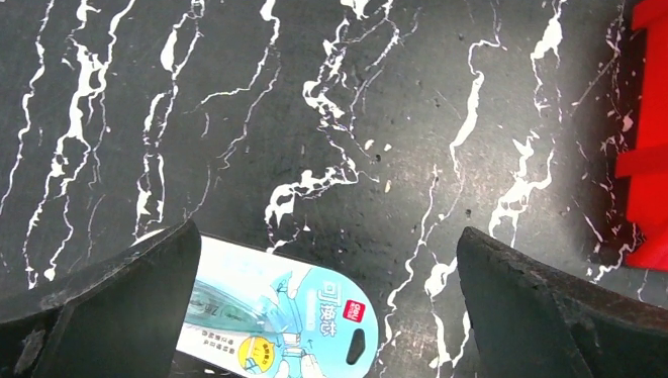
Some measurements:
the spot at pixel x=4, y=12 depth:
299 mm
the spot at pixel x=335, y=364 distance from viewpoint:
265 mm
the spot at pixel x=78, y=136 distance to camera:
289 mm
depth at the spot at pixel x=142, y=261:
108 mm
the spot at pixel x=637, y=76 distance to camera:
260 mm
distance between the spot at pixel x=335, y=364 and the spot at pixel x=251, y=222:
100 mm
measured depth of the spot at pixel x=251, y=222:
276 mm
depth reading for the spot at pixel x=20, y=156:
292 mm
